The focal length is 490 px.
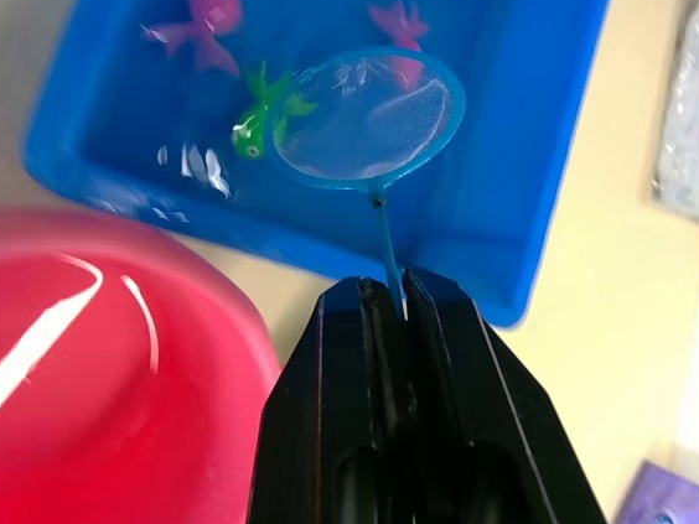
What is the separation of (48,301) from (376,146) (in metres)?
0.119

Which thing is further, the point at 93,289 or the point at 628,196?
the point at 628,196

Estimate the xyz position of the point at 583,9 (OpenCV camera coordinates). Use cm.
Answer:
(10.7, -11.6, 21.3)

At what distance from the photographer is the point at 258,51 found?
0.179m

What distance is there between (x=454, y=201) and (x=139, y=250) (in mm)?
160

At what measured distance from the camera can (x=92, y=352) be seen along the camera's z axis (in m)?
0.166

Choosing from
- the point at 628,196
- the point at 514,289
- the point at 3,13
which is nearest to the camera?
the point at 3,13

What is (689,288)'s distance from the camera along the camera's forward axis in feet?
1.521

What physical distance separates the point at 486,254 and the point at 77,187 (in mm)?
160

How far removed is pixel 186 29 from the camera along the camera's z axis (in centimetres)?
16.5

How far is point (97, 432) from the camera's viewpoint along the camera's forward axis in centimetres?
16.9

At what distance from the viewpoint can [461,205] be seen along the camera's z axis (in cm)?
23.0

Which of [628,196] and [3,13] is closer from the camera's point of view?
[3,13]

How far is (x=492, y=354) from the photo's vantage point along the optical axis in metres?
0.065

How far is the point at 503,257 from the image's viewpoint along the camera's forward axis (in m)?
0.208

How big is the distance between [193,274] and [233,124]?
78mm

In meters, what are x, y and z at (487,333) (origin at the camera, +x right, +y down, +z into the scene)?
(0.020, 0.010, 0.068)
